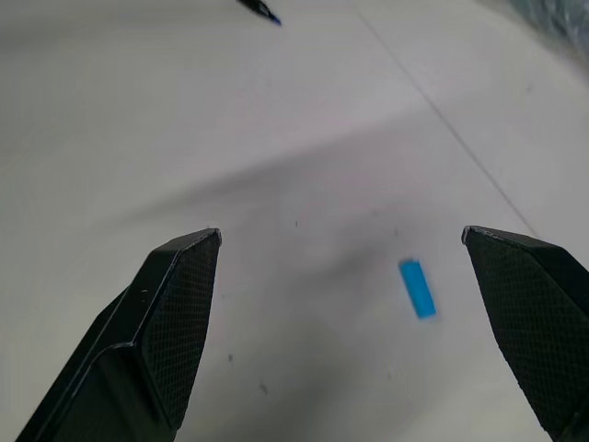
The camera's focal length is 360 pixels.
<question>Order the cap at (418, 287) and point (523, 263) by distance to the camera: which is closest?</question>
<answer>Point (523, 263)</answer>
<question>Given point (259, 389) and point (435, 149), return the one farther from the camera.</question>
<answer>Point (435, 149)</answer>
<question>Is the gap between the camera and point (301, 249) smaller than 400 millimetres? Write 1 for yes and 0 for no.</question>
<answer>1</answer>
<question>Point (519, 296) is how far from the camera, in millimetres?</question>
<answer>77 millimetres</answer>
